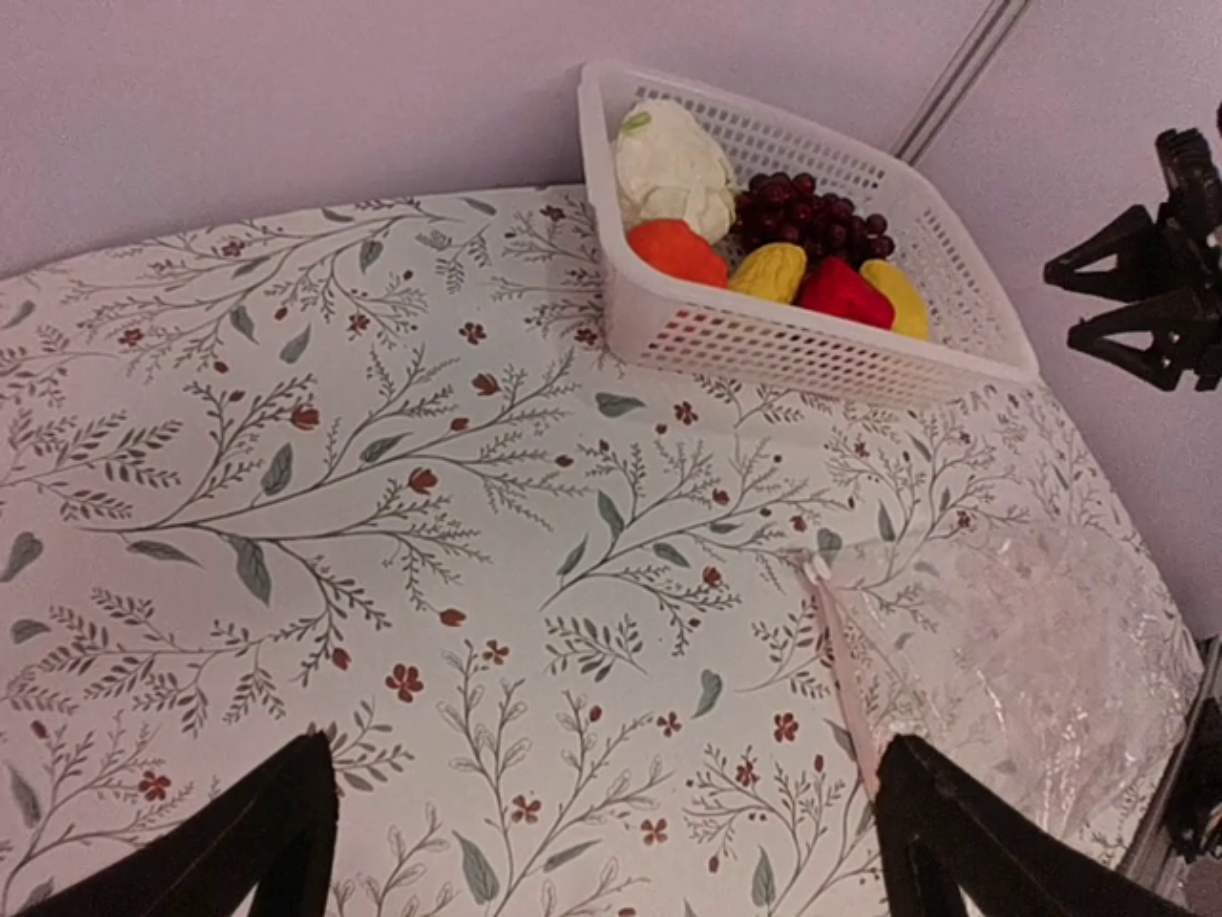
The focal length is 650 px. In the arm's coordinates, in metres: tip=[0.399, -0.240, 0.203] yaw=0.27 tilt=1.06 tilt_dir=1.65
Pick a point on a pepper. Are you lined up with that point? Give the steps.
Pepper: at (833, 291)
Where the gripper would land if it went straight down: (458, 807)
Gap right in the picture: about 0.211 m
Gap up in the picture: about 0.320 m
Picture right, in the arm's axes = (cos(yaw), sin(yaw)) = (cos(0.27), sin(0.27)) = (0.964, 0.267)
Picture up, in the arm's axes = (-sin(yaw), cos(yaw)) = (-0.267, 0.964)
Move = gap right * picture right + gap up * picture up = 0.211 * (0.964, 0.267) + 0.320 * (-0.267, 0.964) = (0.118, 0.365) m
New position = tip + move = (0.399, -0.240) + (0.118, 0.365) = (0.517, 0.125) m
Distance to move = sqrt(0.118^2 + 0.365^2) = 0.384 m
Lined up (within 0.02 m)? 0.384 >= 0.02, so no
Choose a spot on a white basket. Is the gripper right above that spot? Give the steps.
White basket: at (669, 323)
Where the gripper would land if it went straight down: (458, 807)
Gap right in the picture: about 0.082 m
Gap up in the picture: about 0.246 m
Picture right, in the arm's axes = (cos(yaw), sin(yaw)) = (cos(0.27), sin(0.27)) = (0.964, 0.267)
Picture up, in the arm's axes = (-sin(yaw), cos(yaw)) = (-0.267, 0.964)
Move = gap right * picture right + gap up * picture up = 0.082 * (0.964, 0.267) + 0.246 * (-0.267, 0.964) = (0.013, 0.259) m
New position = tip + move = (0.399, -0.240) + (0.013, 0.259) = (0.412, 0.019) m
Distance to move = sqrt(0.013^2 + 0.259^2) = 0.259 m
Lined up (within 0.02 m)? 0.259 >= 0.02, so no
